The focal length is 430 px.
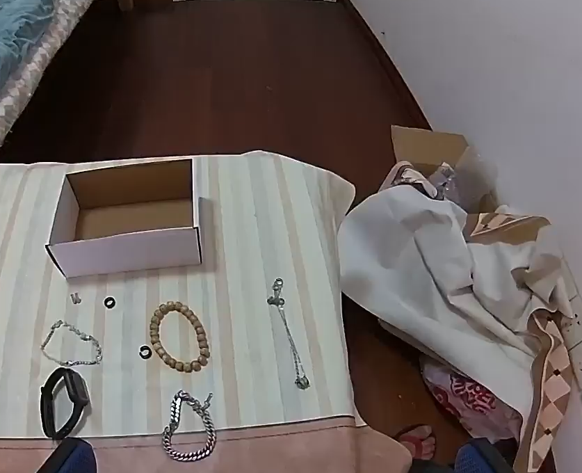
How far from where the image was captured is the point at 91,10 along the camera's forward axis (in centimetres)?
209.2

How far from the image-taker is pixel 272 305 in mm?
498

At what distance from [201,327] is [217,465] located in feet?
0.509

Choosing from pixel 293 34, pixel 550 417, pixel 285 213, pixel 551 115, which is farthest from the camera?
pixel 293 34

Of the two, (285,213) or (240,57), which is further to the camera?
(240,57)

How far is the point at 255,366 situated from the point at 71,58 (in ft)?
6.292

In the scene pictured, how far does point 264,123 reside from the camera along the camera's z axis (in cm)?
145.8

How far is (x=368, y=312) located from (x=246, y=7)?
76.24 inches

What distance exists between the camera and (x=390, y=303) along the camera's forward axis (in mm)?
911

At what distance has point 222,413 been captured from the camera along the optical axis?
0.411 metres

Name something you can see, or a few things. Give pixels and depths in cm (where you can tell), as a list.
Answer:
- thick silver chain bracelet [190, 426]
- thin silver bracelet [71, 343]
- thin straight chain [291, 334]
- empty open white cardboard box [130, 253]: 48.4 cm
- striped cloth [0, 291]: 47.3 cm
- wooden bead bracelet [179, 338]

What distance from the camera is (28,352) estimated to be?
425 mm

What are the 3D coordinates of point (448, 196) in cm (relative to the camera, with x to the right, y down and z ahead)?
(41.1, -11.6, 107.8)

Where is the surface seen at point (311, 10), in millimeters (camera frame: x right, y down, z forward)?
(127, -1315, 2230)

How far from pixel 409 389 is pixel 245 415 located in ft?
1.961

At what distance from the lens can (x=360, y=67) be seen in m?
1.813

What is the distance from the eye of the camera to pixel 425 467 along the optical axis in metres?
0.459

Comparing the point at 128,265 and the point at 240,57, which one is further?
the point at 240,57
